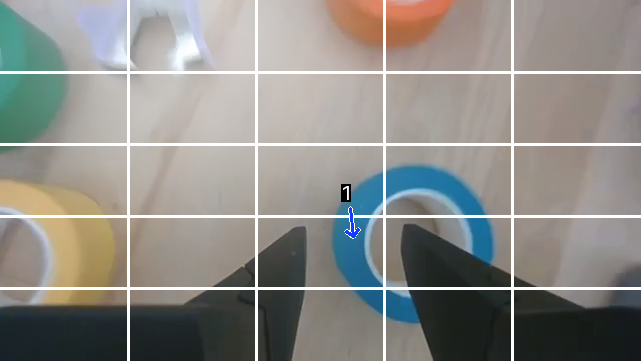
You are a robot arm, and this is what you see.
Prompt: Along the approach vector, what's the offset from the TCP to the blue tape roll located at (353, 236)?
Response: 1.3 cm.

